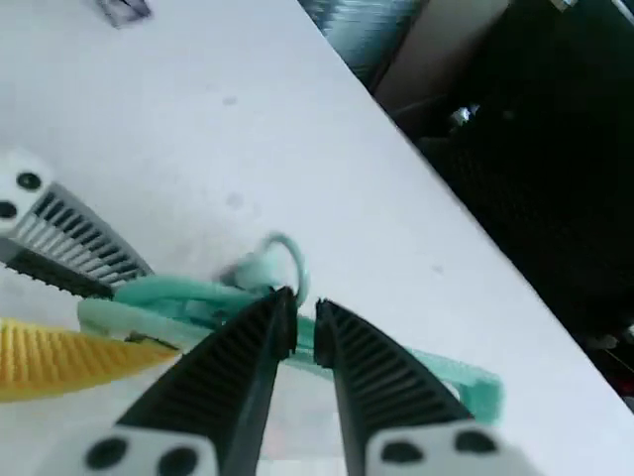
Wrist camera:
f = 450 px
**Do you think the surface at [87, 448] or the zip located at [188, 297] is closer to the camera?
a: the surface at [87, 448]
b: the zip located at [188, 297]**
a

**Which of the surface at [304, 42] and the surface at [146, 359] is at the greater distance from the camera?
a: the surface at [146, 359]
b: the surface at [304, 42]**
b

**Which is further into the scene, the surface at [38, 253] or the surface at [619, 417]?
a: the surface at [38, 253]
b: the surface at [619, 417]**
b

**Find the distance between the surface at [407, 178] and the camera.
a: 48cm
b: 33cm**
a

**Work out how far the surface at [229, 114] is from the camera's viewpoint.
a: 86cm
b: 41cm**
b

